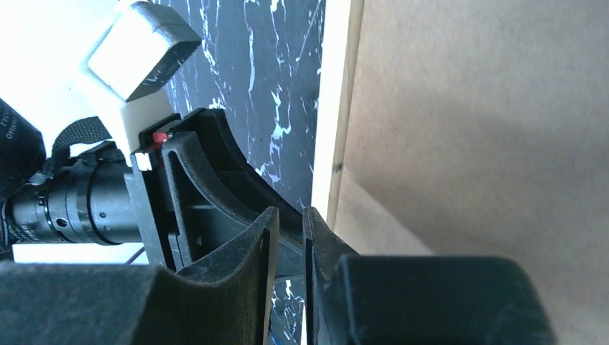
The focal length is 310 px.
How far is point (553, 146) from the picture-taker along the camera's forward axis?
0.093 metres

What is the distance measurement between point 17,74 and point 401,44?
551 millimetres

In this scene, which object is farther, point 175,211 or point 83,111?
point 83,111

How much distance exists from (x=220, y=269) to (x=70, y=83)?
0.556 meters

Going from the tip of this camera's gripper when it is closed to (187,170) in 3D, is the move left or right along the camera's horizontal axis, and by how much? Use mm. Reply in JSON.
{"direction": "left", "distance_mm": 52}

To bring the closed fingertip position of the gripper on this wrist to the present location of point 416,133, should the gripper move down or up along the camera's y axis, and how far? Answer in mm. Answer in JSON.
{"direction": "up", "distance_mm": 35}

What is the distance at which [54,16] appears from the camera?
427 millimetres

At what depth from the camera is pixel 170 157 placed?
154 mm

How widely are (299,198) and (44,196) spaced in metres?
0.159

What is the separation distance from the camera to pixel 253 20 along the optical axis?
8.54 inches

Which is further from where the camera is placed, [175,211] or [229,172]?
[229,172]

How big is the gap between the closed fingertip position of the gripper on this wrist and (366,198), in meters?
0.047

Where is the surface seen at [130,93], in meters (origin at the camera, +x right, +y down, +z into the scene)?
(-0.084, -0.040, 0.149)

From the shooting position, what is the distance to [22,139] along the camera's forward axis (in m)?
0.155

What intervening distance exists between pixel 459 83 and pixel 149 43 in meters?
0.133

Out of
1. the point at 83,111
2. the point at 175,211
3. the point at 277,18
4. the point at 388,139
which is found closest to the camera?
the point at 388,139

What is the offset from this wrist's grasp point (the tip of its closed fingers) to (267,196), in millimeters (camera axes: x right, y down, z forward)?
(-17, -4, 61)

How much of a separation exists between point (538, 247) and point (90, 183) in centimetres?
21.6

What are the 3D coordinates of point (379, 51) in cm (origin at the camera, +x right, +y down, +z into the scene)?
(3.2, -5.4, 13.4)

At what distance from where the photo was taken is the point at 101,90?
0.147m

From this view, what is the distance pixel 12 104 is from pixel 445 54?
1.936ft

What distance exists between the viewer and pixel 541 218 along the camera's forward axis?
0.329 feet

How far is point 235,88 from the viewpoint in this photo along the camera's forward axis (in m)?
0.277

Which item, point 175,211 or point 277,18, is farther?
point 277,18

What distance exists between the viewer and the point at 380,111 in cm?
14.3

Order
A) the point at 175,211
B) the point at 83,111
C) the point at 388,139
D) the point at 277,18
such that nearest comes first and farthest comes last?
the point at 388,139 → the point at 175,211 → the point at 277,18 → the point at 83,111

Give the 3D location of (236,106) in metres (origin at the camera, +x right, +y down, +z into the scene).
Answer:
(-0.063, -0.064, 0.288)
